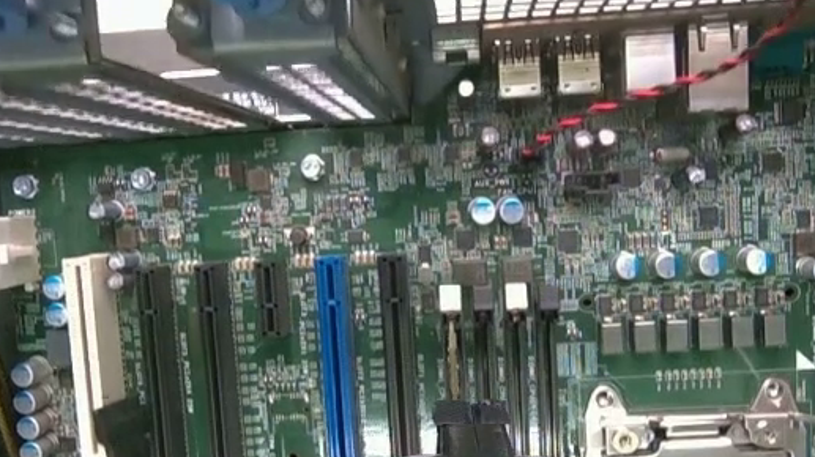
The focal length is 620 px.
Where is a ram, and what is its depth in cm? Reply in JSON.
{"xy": [454, 356], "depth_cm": 20.7}
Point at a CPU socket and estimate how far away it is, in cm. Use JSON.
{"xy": [697, 437], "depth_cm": 20.4}
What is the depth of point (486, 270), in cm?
20.1
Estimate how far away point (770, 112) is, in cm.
20.1
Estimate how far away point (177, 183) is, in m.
0.21
